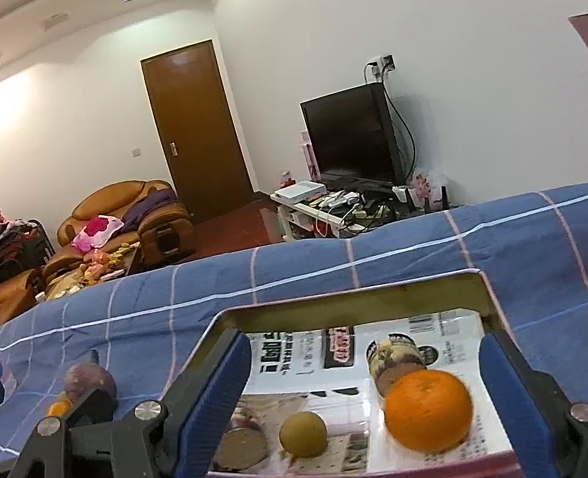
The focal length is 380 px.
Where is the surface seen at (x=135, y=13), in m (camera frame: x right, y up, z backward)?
(-2.055, 2.652, -3.668)

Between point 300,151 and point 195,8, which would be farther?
point 195,8

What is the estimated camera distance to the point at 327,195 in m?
2.030

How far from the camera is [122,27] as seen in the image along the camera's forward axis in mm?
3656

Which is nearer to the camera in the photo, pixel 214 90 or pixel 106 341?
pixel 106 341

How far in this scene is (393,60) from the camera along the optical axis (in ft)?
4.807

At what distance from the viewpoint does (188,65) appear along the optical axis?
4.063m

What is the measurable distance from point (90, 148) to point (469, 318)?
4.498 meters

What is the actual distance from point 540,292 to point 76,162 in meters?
4.570

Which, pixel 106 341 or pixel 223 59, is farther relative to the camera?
pixel 223 59

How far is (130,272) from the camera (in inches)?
78.52

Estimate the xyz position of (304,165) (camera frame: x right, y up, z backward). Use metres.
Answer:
(0.072, 0.570, -2.910)

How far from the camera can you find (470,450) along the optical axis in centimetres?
15.6

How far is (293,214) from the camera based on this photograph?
2.317 m

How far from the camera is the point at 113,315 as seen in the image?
37.0 cm

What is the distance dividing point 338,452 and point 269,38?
2.993 m

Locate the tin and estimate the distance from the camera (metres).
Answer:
(359, 297), 0.263 metres

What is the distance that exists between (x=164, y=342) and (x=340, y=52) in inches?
74.22
